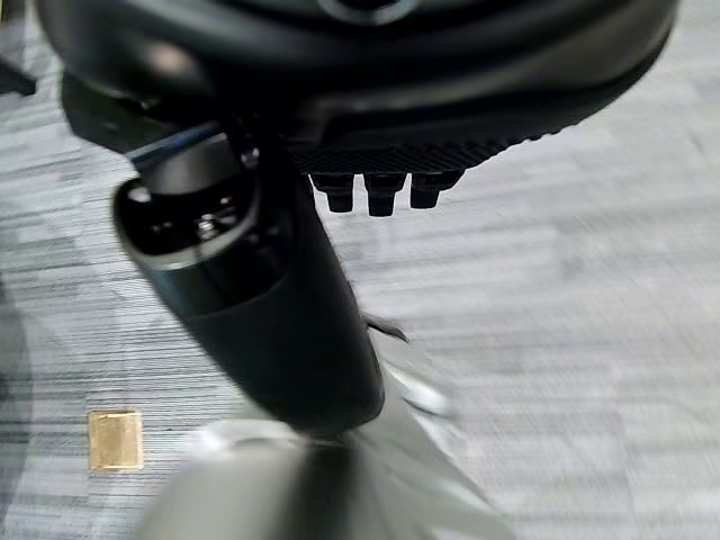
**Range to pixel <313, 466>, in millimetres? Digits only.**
108

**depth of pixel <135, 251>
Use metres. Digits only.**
0.050

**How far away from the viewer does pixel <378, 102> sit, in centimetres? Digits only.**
5.0

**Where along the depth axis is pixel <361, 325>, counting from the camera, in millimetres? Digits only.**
76

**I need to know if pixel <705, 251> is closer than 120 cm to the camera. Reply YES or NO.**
YES

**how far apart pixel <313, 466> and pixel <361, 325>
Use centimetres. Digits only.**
6.0

